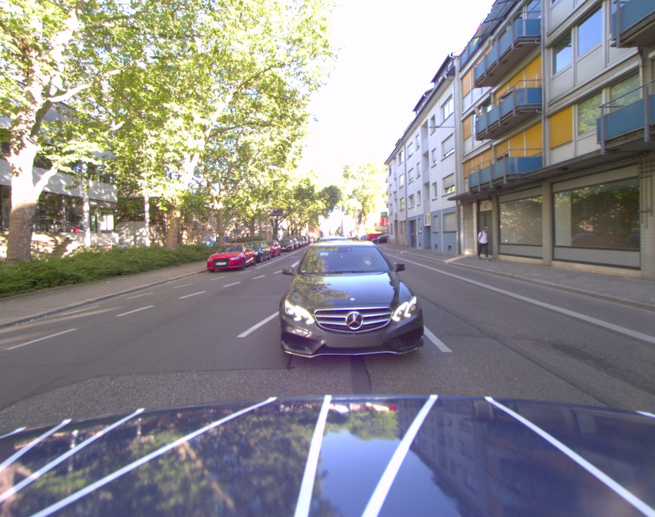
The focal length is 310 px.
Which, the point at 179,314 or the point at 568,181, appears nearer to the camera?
the point at 179,314

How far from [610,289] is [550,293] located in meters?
1.38

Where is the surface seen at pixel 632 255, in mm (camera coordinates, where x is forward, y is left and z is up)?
(9138, -8929, 98)

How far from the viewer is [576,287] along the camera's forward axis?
29.3 ft

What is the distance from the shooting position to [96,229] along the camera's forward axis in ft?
94.5

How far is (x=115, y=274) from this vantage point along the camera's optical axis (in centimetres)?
1265

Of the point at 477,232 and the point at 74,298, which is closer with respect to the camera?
the point at 74,298

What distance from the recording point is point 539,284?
9.83m

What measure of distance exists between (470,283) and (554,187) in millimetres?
5572

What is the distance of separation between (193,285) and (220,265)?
125 inches

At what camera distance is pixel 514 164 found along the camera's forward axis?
12.3m

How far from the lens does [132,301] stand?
9515 millimetres

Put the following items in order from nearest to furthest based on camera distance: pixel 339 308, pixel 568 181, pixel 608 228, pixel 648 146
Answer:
pixel 339 308 < pixel 648 146 < pixel 568 181 < pixel 608 228

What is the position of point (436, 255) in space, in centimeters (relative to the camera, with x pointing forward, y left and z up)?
(2192, -765, 24)

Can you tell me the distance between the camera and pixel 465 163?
19.6 meters

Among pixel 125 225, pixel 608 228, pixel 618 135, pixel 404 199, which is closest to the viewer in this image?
pixel 618 135

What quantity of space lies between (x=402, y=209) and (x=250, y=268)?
25059 millimetres

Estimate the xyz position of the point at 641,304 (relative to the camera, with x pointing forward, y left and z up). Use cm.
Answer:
(681, -680, -98)

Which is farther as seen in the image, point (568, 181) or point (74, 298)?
point (568, 181)

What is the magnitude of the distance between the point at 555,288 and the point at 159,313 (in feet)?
35.2

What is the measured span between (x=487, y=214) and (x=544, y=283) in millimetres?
8470

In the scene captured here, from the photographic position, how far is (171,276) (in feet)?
48.0

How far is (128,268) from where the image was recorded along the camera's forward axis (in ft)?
45.6
